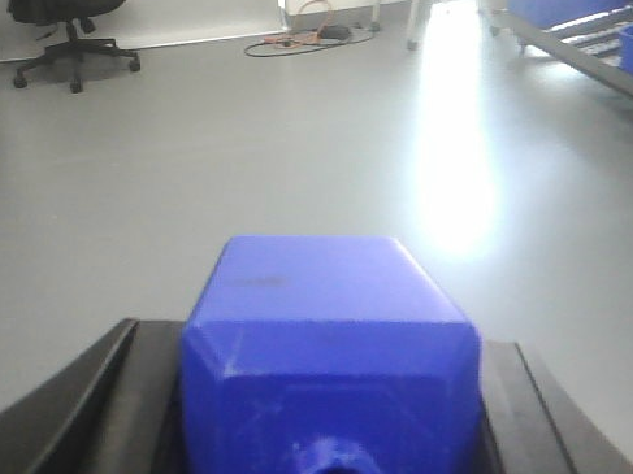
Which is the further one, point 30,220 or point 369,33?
point 369,33

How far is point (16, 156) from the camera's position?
2.624 m

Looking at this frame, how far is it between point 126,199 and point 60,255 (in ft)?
1.158

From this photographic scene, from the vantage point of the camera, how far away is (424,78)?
3057 millimetres

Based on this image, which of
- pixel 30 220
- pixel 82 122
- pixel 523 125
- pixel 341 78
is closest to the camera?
pixel 30 220

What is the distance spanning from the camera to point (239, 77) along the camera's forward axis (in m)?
3.237

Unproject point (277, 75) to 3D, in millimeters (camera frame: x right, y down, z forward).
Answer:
(-196, -810, 3219)

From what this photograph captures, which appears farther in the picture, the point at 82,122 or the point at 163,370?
the point at 82,122

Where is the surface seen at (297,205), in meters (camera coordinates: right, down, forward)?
(-0.066, -0.105, 2.154)

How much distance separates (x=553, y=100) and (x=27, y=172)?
2.154 metres

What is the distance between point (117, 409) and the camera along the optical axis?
9.4cm

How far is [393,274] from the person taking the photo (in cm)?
11.3

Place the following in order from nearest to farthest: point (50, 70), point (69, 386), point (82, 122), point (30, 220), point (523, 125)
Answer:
point (69, 386) < point (30, 220) < point (523, 125) < point (82, 122) < point (50, 70)

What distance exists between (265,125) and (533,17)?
4.204 feet

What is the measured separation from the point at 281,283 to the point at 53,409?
0.131ft

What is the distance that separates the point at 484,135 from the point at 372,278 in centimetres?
250.4

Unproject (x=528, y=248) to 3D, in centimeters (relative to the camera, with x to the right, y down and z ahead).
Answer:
(61.1, 3.4, 186.0)

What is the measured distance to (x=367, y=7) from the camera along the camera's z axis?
3802 millimetres

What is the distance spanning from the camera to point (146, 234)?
81.14 inches

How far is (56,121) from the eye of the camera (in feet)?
9.556

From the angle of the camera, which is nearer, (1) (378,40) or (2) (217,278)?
(2) (217,278)

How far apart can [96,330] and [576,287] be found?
1258 mm

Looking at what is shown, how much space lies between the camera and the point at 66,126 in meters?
2.860
